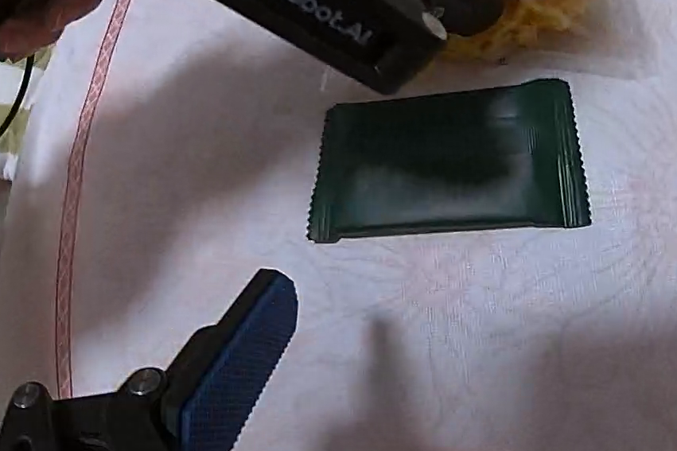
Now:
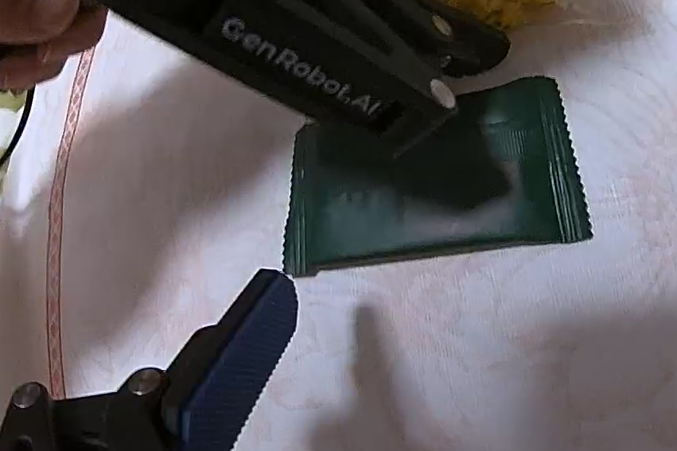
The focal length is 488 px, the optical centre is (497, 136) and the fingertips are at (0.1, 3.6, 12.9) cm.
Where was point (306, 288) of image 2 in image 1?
[327, 253]
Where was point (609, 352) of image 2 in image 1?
[600, 329]
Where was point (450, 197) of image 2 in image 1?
[465, 180]
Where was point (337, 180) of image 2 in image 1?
[364, 159]
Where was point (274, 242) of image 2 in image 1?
[300, 210]
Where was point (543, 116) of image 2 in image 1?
[555, 114]
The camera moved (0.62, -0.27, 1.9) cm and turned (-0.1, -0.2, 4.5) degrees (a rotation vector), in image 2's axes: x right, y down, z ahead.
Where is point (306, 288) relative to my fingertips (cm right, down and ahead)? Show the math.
Same point in image 1: (327, 253)
Lens distortion: too large to triangulate
Estimated depth ≈ 14.3 cm
Right of the camera ≈ -6.1 cm
Down from the camera ≈ 4.9 cm
From the fingertips = (right, down, depth) - fingertips = (-6.1, 4.9, 14.3) - (0.1, 3.6, 12.9) = (-6.2, 1.3, 1.4) cm
Between the fingers? no
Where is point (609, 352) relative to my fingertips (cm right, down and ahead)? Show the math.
Same point in image 1: (600, 329)
Lens distortion: too large to triangulate
Estimated depth ≈ 12.2 cm
Right of the camera ≈ 3.1 cm
Down from the camera ≈ 5.9 cm
From the fingertips = (right, down, depth) - fingertips = (3.1, 5.9, 12.2) - (0.1, 3.6, 12.9) = (3.0, 2.3, -0.7) cm
Between the fingers? no
